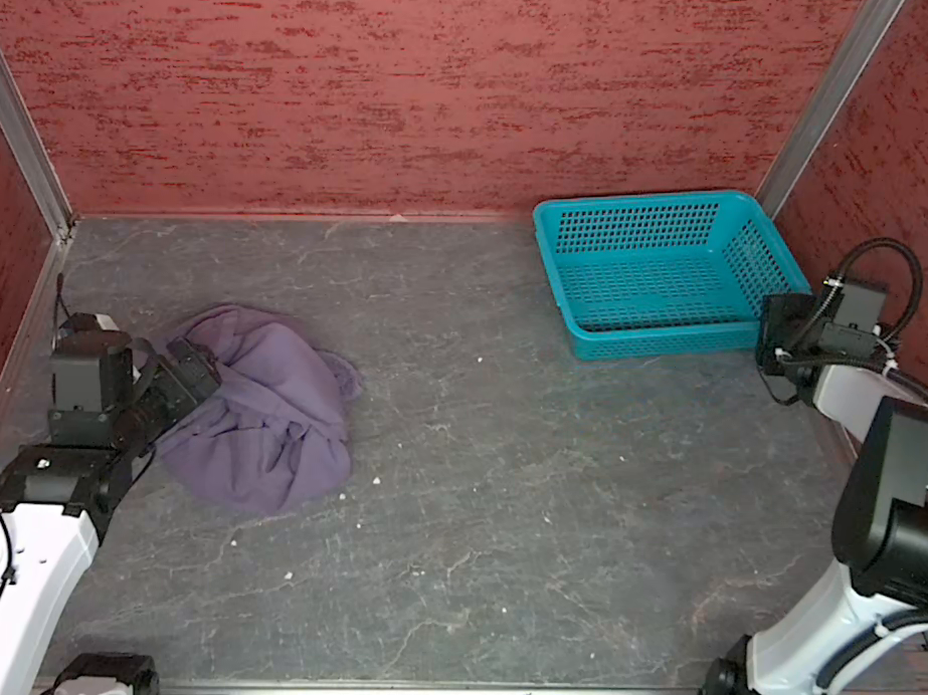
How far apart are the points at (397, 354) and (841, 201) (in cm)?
69.5
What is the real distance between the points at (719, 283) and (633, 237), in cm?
14.8
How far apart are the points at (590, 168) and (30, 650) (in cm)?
100.8
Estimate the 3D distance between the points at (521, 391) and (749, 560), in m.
0.343
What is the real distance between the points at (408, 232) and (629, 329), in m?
0.411
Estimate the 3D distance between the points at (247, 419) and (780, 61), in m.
0.898
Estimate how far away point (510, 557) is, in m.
0.880
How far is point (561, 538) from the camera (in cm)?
89.9
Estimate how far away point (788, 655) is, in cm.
60.8
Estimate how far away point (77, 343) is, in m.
0.618
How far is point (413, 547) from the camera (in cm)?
88.7
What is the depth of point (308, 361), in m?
0.939
